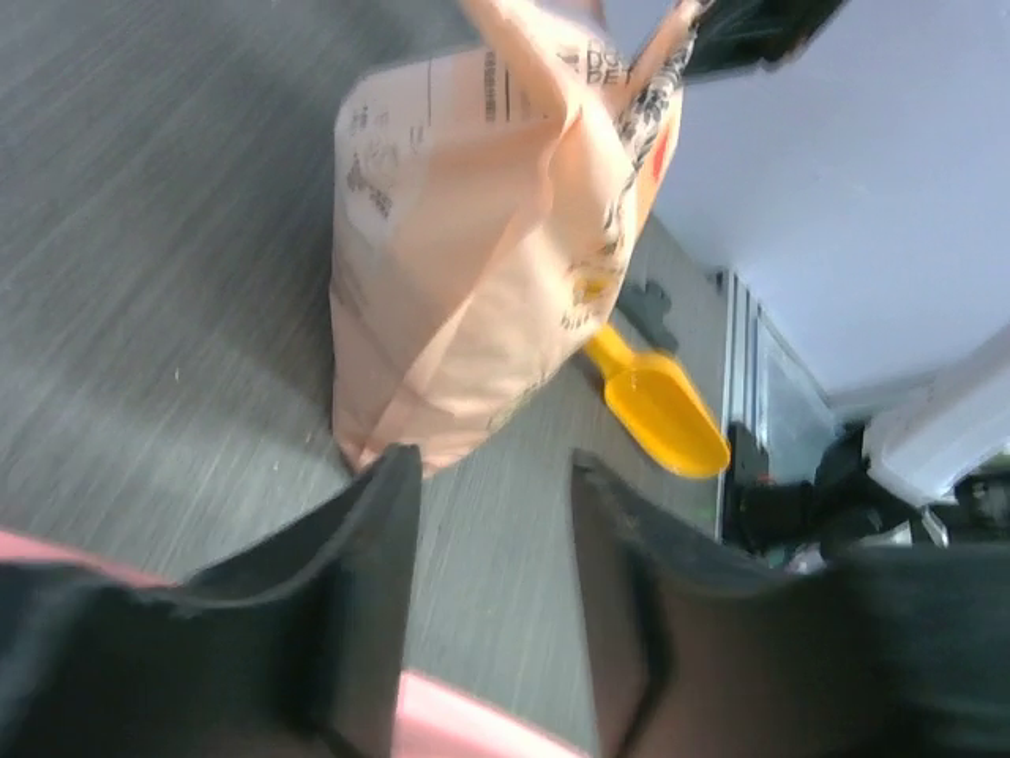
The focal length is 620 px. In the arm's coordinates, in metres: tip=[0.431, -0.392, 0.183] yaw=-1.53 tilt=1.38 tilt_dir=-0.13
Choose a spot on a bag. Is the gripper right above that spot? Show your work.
Bag: at (502, 165)
Spot straight below the gripper: (232, 548)
Error right in the image ~ 0.006 m
Error up in the image ~ 0.100 m
Image right, in the arm's axes = (cos(yaw), sin(yaw)) = (cos(-1.53), sin(-1.53)) = (0.041, -0.999)
Image up, in the arm's axes = (-sin(yaw), cos(yaw)) = (0.999, 0.041)
Move = error right * image right + error up * image up = 0.006 * (0.041, -0.999) + 0.100 * (0.999, 0.041) = (0.100, -0.002) m
Goal = tip + move = (0.431, -0.392) + (0.100, -0.002) = (0.531, -0.394) m
Length of the move = sqrt(0.100**2 + (-0.002)**2) = 0.100 m
Lined up (within 0.02 m)? 0.100 >= 0.02, so no
